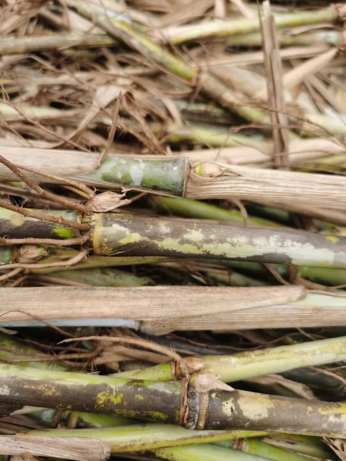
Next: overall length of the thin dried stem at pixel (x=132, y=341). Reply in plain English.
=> The span of the thin dried stem at pixel (x=132, y=341) along its longest direction is 85 millimeters.
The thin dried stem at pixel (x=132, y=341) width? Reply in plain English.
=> The thin dried stem at pixel (x=132, y=341) has a width of 4 millimeters.
